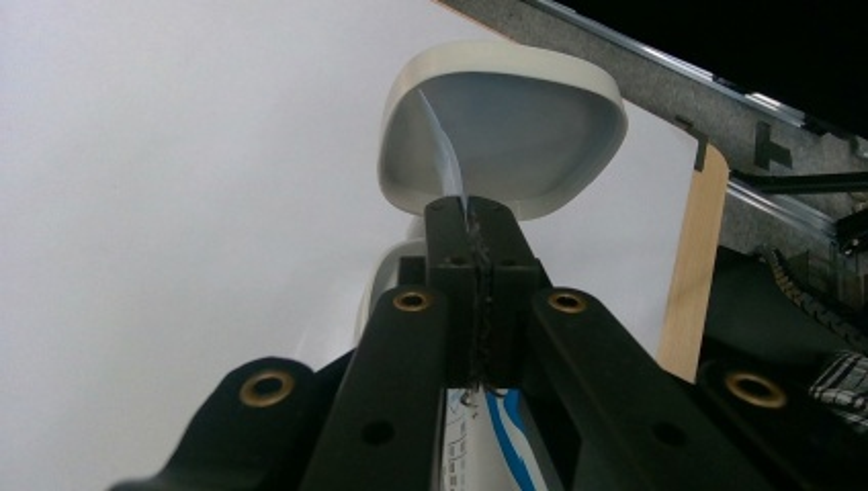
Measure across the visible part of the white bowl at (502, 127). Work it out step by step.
Physical span ≈ 7.3 cm
Edge pixels: (381, 123), (623, 137)
Apparent span = √((623 - 381)² + (137 - 123)²) = 242 px
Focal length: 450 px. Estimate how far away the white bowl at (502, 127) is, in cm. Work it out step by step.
Distance from the camera = focal length × physical span / apparent span = 450 × 7.3 / 242 = 13.6 cm
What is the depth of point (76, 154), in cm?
26.4
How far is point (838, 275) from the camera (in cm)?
121.4
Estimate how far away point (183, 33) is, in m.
0.314
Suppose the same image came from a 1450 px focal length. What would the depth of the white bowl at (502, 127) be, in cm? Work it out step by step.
Distance from the camera = focal length × physical span / apparent span = 1450 × 7.3 / 242 = 43.7 cm
